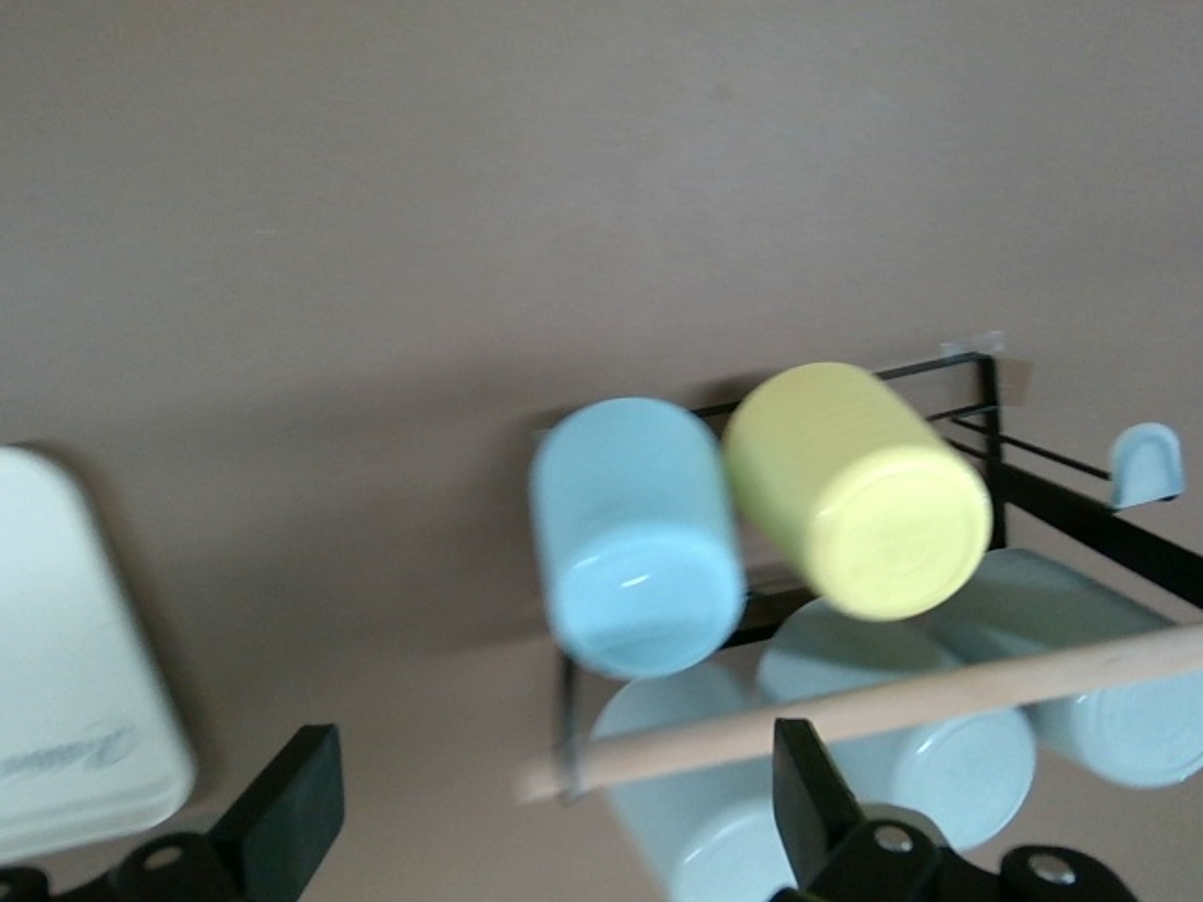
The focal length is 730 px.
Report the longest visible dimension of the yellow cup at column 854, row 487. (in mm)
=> I'd put the yellow cup at column 854, row 487 at 100 mm.
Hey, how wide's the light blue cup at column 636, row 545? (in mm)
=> 65 mm
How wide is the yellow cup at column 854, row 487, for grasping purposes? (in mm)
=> Around 60 mm, I'd say.
